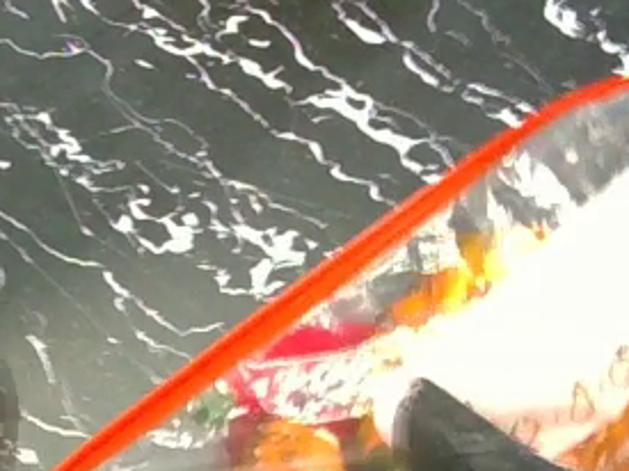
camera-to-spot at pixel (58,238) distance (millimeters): 494
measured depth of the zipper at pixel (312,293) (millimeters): 297
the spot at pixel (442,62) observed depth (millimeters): 594
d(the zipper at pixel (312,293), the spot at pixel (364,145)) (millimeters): 268
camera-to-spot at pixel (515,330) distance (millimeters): 301
